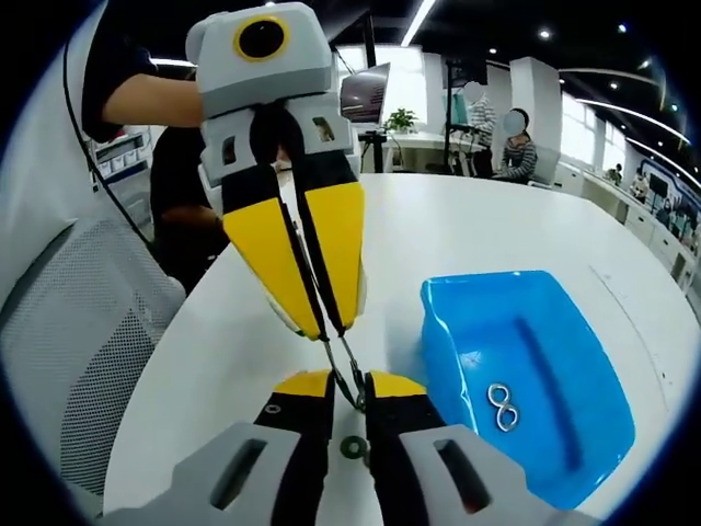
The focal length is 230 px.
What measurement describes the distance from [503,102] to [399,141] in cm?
308.5

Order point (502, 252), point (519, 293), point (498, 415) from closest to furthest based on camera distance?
1. point (498, 415)
2. point (519, 293)
3. point (502, 252)

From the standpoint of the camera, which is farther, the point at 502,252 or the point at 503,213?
the point at 503,213

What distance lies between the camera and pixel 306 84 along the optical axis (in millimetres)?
100

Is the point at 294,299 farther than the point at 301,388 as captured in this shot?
No

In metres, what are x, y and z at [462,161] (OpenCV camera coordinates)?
(1.062, -1.013, 1.869)

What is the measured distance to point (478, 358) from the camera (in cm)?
14.5

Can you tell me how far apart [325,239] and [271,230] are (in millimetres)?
17

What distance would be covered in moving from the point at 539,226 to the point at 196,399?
1.782ft

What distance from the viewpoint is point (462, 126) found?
4.384 ft

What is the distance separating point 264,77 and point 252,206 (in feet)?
0.276

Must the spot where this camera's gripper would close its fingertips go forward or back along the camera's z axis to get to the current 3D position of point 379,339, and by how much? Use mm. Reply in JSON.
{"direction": "forward", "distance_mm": 48}

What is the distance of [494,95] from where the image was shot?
271.1 centimetres

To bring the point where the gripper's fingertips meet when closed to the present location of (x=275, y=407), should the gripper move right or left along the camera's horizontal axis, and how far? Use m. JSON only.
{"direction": "left", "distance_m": 0.031}

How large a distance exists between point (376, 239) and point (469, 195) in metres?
0.300

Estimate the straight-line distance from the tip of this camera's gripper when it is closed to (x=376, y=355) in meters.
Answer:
0.039

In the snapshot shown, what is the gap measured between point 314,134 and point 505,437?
20.3 cm

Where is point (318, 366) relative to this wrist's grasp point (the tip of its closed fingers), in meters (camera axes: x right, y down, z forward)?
(-0.028, 0.010, 0.030)

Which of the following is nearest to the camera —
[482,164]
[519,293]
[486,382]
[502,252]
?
[486,382]

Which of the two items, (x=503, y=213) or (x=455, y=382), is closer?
(x=455, y=382)

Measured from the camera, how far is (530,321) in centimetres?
15.4

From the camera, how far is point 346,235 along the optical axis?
71 mm

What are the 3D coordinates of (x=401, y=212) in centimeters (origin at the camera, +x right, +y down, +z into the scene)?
(8.3, -9.3, 37.5)

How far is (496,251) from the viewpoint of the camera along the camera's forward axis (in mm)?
264

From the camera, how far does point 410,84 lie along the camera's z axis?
3.007 meters

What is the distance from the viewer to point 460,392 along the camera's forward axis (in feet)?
0.287

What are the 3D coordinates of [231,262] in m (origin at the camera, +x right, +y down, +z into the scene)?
(-0.158, -0.007, 0.277)
